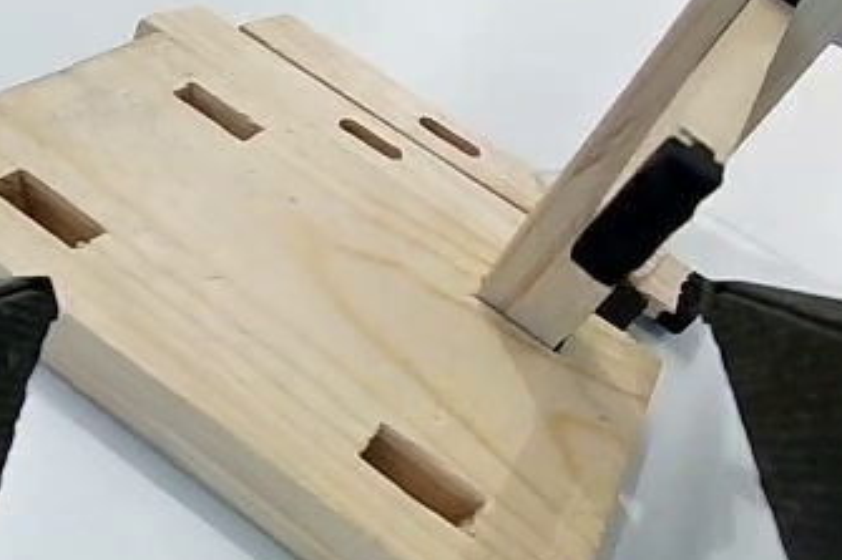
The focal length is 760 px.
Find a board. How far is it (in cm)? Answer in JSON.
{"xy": [262, 242], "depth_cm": 24.7}
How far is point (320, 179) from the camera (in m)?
0.280
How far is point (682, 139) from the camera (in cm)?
14.5
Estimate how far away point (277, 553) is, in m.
0.202
